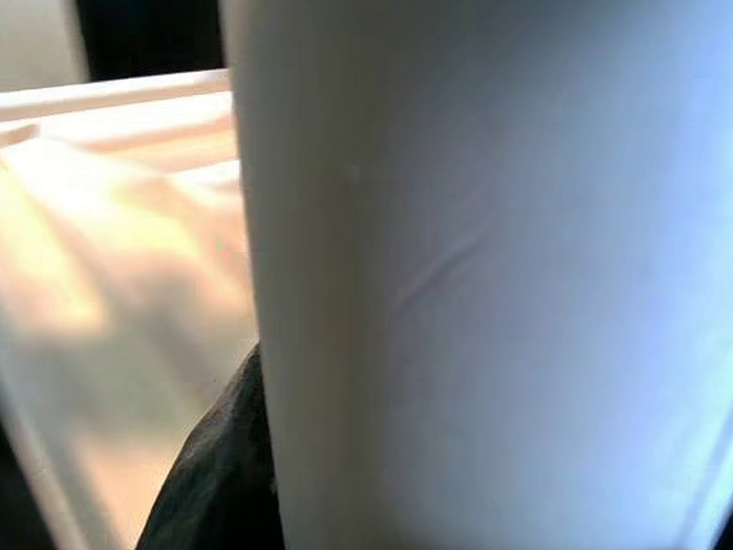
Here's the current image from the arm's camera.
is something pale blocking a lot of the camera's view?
yes, a big smooth whitish surface fills most of the right side.
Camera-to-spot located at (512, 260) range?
approx. 49 millimeters
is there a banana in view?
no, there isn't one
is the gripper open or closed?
can't tell from this view
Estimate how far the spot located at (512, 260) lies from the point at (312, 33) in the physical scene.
approx. 27 millimeters
